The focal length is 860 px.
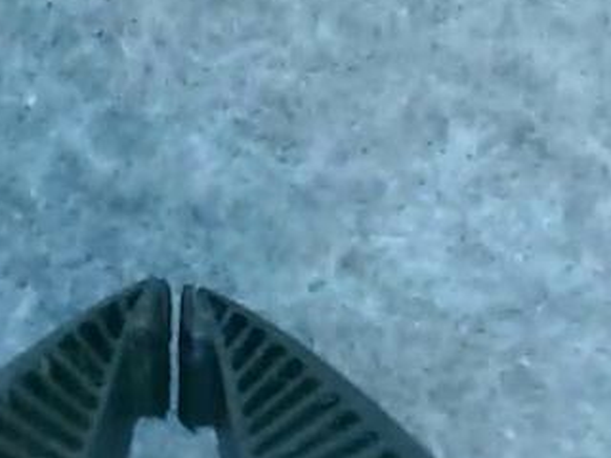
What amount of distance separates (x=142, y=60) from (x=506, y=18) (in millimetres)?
63

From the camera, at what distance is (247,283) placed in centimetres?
14.0

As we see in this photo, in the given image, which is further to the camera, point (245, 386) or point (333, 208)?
point (333, 208)

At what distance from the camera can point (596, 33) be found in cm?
14.7

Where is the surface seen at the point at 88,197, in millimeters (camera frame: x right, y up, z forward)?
(-37, 5, 143)

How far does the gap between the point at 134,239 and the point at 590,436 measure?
0.08 meters

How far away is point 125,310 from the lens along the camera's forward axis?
0.12 meters

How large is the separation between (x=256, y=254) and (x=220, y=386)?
35 millimetres

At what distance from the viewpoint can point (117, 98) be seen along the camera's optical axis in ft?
0.48

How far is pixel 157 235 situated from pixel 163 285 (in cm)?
1.1

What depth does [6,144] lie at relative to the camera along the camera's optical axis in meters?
0.14

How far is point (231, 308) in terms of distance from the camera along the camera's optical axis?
0.12m

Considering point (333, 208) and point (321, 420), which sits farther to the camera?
point (333, 208)

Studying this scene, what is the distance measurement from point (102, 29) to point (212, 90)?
0.076 ft

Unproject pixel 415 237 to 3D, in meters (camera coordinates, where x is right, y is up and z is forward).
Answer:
(0.018, -0.001, 0.141)

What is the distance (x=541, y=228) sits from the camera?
0.14m

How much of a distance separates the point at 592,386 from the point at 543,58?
53 mm

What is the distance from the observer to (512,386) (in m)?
0.14

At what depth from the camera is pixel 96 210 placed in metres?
0.14

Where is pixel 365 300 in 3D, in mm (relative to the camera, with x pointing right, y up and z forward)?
(9, -11, 139)

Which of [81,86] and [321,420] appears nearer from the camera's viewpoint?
[321,420]
